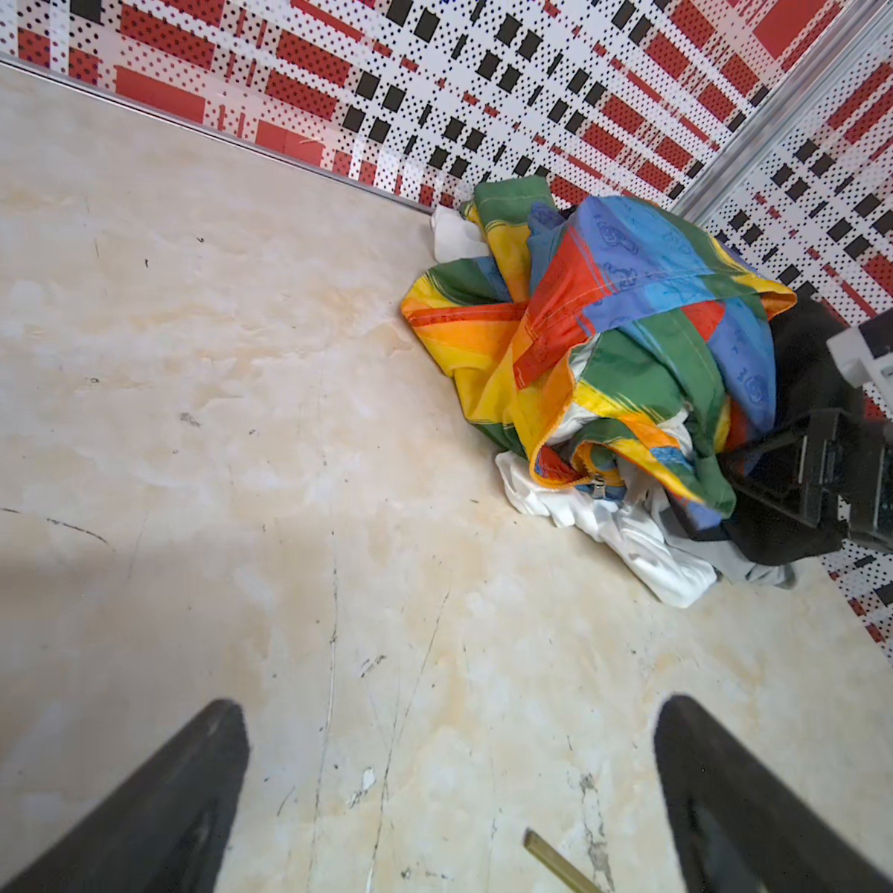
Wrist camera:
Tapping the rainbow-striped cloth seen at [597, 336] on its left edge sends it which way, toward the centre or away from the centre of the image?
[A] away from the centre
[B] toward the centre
A
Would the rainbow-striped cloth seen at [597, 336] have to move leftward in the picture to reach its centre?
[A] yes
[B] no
A
